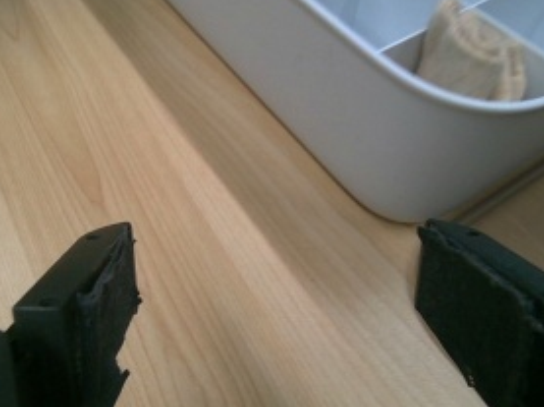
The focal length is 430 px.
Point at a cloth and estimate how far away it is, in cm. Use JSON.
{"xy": [470, 52], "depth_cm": 17.1}
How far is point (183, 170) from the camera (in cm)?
21.1
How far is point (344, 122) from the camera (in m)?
0.167
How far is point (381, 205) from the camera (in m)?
0.182
